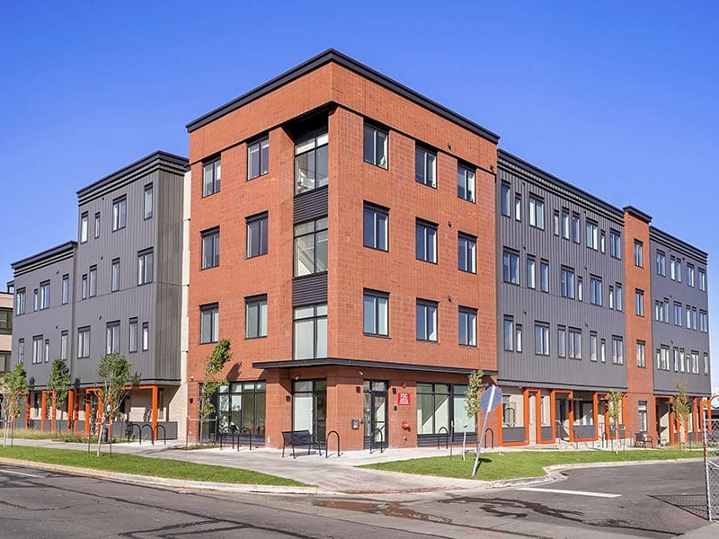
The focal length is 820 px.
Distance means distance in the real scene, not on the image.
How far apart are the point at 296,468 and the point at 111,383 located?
1251cm

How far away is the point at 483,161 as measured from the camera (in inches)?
1594

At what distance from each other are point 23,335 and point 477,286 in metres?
33.3

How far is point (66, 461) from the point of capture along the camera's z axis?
26833 millimetres

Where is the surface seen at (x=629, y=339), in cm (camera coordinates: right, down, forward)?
(1777, 458, 5392)

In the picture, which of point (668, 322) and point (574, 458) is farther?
point (668, 322)

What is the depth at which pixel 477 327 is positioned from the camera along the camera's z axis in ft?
128

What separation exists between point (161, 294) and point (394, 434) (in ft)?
48.2

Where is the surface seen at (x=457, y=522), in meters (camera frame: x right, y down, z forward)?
(1.85, 4.80, 15.52)

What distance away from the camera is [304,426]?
32.7 metres

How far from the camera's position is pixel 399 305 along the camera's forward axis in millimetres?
34146

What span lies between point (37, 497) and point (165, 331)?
76.9ft

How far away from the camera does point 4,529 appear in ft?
42.6

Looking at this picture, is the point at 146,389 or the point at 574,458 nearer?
the point at 574,458

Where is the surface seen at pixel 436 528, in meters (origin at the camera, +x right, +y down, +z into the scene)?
(1.37, 4.63, 14.61)

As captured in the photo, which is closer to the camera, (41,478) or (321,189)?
(41,478)

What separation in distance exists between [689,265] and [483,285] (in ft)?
107

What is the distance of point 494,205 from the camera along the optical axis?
41077 millimetres

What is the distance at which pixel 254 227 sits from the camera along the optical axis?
3598 cm

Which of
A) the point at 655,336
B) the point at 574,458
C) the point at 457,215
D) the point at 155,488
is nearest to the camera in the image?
the point at 155,488

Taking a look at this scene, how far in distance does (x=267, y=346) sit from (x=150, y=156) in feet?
44.6

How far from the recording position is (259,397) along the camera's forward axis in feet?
114

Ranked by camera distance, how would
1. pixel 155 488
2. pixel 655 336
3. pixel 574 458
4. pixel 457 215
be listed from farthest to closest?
pixel 655 336 > pixel 457 215 > pixel 574 458 > pixel 155 488
